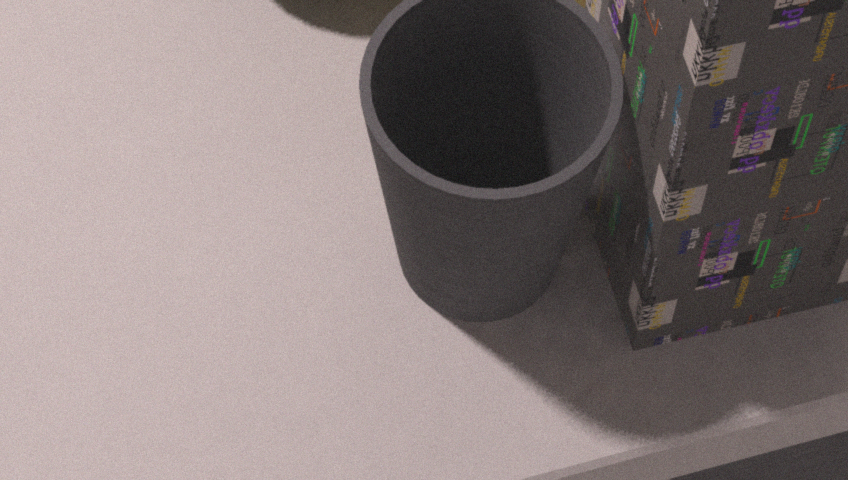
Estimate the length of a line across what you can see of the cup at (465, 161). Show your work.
Actual size ≈ 5.9 cm
Edges: (375, 161), (601, 161)
Apparent size = 601 − 375 = 226 px
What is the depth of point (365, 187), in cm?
64.5
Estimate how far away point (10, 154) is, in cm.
64.9
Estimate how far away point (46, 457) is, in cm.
60.3
